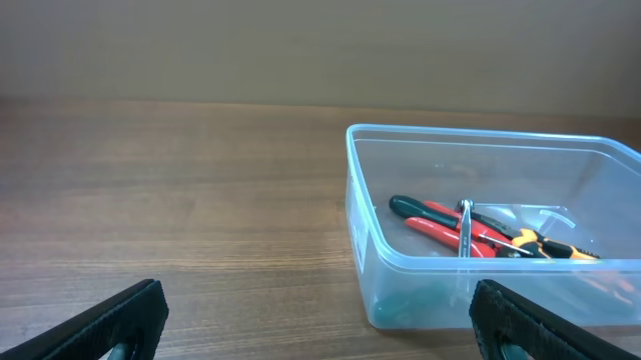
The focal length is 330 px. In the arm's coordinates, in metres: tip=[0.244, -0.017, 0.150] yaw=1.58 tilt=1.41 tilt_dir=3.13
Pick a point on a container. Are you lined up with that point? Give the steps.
Container: at (553, 183)
Going straight down, the gripper lands: below the picture
Error right in the picture ≈ 0.294 m
Error up in the picture ≈ 0.259 m
Picture right, in the arm's axes = (cos(yaw), sin(yaw)) = (cos(1.58), sin(1.58)) = (-0.009, 1.000)
Picture up, in the arm's axes = (-sin(yaw), cos(yaw)) = (-1.000, -0.009)
Move = error right × picture right + error up × picture up = 0.294 × (-0.009, 1.000) + 0.259 × (-1.000, -0.009) = (-0.262, 0.292) m
Goal = tip + move = (0.244, -0.017) + (-0.262, 0.292) = (-0.018, 0.275) m
Length of the move = √((-0.262)² + 0.292²) = 0.392 m
Lined up (within 0.02 m)? 0.392 ≥ 0.02, so no
